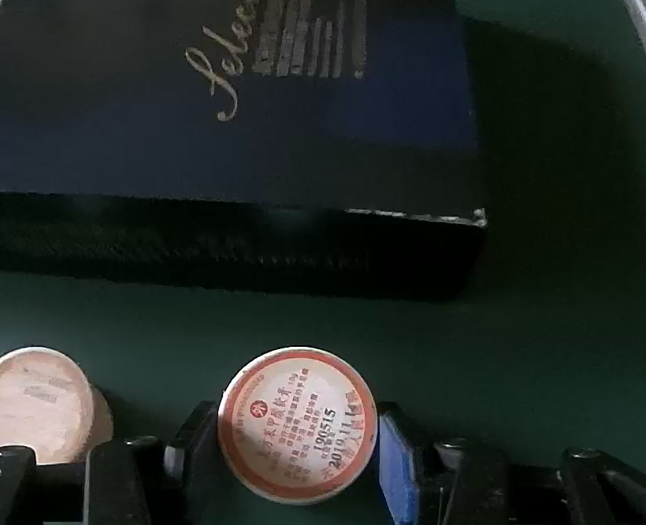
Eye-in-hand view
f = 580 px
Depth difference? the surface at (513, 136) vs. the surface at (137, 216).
Around 70 millimetres.

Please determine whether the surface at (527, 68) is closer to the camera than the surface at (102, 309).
Nope.

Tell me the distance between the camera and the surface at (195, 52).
Around 181 millimetres.

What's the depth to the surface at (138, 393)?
Around 174 millimetres.

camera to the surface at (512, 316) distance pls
Around 191 millimetres.

